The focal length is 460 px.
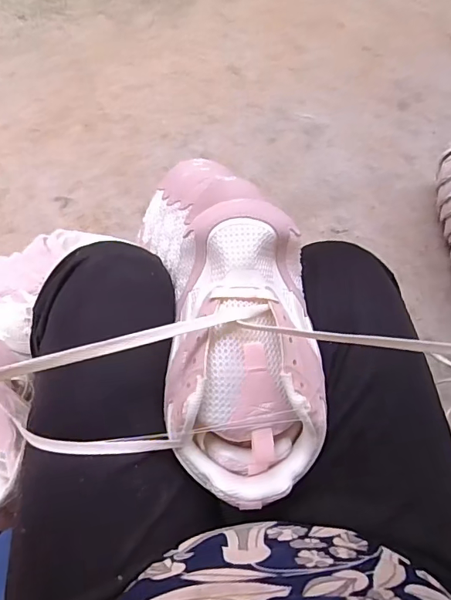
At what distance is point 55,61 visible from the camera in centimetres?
103.2

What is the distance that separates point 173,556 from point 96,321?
6.69 inches

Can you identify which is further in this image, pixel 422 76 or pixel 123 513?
pixel 422 76

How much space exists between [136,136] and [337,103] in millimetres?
436

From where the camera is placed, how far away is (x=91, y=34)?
3.495 ft

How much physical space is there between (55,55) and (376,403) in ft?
3.47

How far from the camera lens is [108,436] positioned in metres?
0.33

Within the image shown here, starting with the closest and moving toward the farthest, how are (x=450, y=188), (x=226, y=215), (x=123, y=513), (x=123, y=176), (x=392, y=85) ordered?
(x=123, y=513) → (x=226, y=215) → (x=450, y=188) → (x=123, y=176) → (x=392, y=85)

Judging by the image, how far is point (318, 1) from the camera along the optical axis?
3.582ft

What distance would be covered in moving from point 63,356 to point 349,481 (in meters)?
0.22

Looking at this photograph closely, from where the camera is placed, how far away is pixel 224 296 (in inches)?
13.18

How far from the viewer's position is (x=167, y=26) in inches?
42.81

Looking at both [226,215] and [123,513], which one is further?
[226,215]

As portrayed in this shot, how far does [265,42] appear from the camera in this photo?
103.5cm

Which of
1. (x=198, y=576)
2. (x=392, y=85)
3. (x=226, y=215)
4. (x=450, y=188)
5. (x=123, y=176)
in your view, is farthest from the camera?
(x=392, y=85)

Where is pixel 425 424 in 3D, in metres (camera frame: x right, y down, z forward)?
(0.161, 0.100, 0.371)

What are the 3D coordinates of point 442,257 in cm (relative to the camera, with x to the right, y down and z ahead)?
(41.2, -8.0, 87.4)

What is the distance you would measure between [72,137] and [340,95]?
0.58 meters

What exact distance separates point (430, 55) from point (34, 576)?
116.1cm

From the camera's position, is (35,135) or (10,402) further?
(35,135)

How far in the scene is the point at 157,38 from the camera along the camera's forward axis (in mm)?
1073

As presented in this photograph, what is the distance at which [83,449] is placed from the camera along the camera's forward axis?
1.039 ft

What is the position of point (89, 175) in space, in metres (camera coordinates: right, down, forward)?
(-0.273, -0.250, 0.924)
